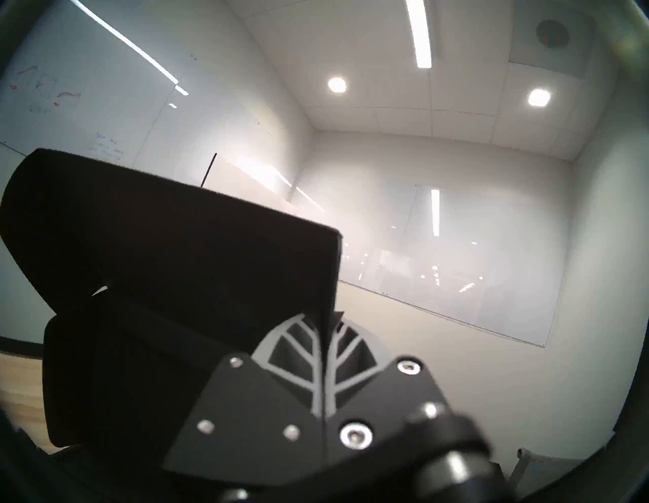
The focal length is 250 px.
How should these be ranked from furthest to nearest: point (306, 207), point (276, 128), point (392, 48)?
1. point (306, 207)
2. point (276, 128)
3. point (392, 48)

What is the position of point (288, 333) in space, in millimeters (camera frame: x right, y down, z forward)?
(-12, 35, 94)

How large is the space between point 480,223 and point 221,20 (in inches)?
115.14

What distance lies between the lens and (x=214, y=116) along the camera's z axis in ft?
6.535

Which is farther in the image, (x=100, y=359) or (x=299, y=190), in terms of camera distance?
(x=299, y=190)

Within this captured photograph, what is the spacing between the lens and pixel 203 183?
1.779m

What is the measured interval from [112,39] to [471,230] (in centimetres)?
318.2

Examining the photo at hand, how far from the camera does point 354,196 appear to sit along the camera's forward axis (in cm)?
282.8

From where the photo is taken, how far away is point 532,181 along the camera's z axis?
205.9 cm

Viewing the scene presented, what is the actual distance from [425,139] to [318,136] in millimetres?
1395

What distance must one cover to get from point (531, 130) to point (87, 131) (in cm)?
343.6

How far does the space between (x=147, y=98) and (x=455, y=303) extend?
2930 millimetres

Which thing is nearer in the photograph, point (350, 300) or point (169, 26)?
point (169, 26)

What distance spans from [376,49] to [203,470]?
2468 mm

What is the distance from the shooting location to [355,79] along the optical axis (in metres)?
2.222

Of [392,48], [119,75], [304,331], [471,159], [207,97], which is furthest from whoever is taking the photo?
[471,159]

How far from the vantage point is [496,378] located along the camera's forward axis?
179.0 centimetres

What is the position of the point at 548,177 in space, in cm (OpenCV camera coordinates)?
(218.9, -63.9, 199.6)

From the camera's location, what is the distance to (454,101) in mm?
2014

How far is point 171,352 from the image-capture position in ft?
0.690

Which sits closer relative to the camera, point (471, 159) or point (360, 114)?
point (471, 159)

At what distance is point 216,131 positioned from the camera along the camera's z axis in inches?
80.97

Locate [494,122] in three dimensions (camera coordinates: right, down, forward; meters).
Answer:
(1.606, -1.126, 2.026)
